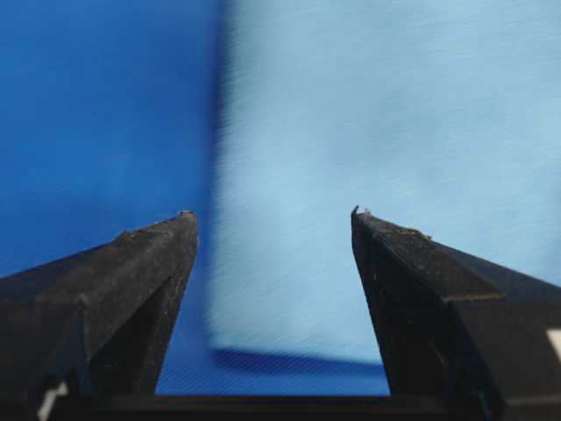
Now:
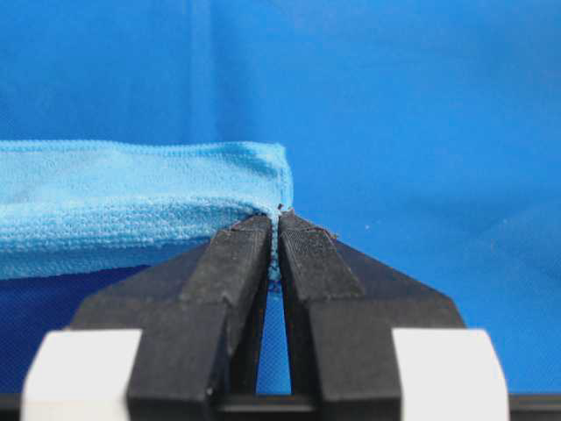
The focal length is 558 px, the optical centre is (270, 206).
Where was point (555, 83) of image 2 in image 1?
out of view
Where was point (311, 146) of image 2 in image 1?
out of view
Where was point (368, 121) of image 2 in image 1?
out of view
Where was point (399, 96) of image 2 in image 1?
out of view
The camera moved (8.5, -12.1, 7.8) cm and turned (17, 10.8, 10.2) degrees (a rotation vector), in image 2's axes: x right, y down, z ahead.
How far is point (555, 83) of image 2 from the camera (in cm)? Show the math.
Same point in image 1: out of view, so can't triangulate
Estimated depth ~ 28.4 cm
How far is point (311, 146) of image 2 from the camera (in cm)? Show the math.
Same point in image 1: out of view, so can't triangulate
Estimated depth ~ 24.1 cm
